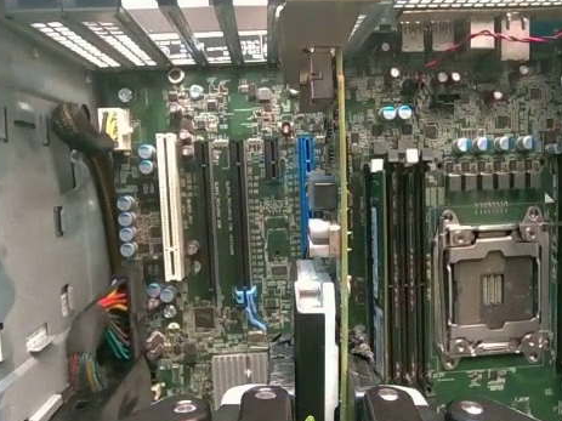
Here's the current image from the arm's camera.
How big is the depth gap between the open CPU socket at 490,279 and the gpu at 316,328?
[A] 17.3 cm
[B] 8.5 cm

A

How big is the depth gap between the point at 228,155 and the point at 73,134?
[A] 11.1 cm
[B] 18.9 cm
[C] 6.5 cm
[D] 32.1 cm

C

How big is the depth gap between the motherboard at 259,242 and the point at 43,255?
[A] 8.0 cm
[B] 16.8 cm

A

